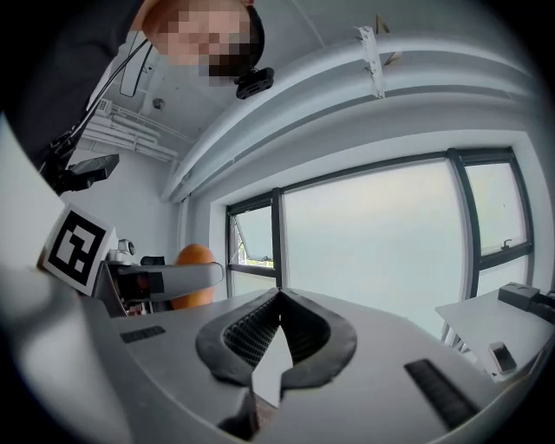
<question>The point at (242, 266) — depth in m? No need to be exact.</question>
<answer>1.5</answer>
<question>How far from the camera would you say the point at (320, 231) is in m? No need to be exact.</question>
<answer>1.1</answer>
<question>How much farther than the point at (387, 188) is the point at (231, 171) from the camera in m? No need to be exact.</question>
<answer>0.5</answer>
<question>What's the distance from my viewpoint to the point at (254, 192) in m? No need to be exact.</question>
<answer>1.4</answer>
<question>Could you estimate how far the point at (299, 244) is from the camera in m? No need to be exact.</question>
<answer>1.2</answer>
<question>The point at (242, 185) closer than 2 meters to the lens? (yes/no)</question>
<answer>yes</answer>
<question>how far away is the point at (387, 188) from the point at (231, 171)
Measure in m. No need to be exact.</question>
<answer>1.5</answer>
